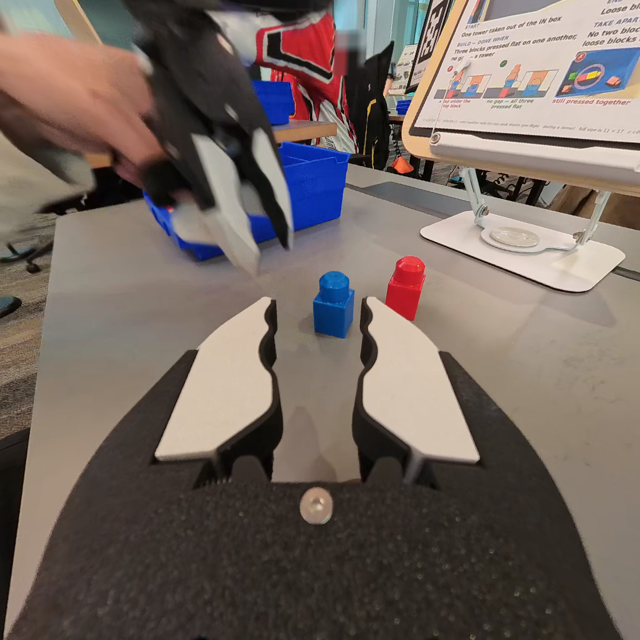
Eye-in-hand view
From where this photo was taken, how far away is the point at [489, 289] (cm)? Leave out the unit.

31.3

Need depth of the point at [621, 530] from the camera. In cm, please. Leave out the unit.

14.3

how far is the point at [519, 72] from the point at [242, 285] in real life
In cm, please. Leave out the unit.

37.5

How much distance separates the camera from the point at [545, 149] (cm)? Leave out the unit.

24.8

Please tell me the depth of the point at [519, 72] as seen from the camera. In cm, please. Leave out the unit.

27.7

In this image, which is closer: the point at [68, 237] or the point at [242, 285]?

point at [242, 285]

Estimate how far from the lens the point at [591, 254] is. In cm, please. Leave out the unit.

35.8

